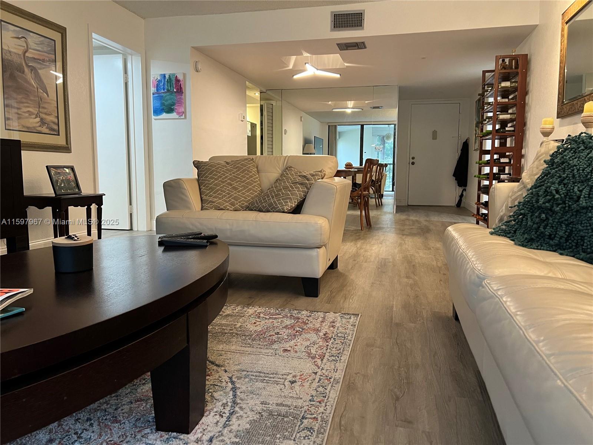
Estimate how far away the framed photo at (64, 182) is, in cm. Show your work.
Endpoints: (46, 166), (81, 192)
Actual span: about 37.9 cm
Apparent span = sqrt((81 - 46)^2 + (192 - 166)^2) = 44 px
Focal length: about 450 px
Depth = focal length * actual span / apparent span = 450 * 37.9 / 44 = 387.6 cm
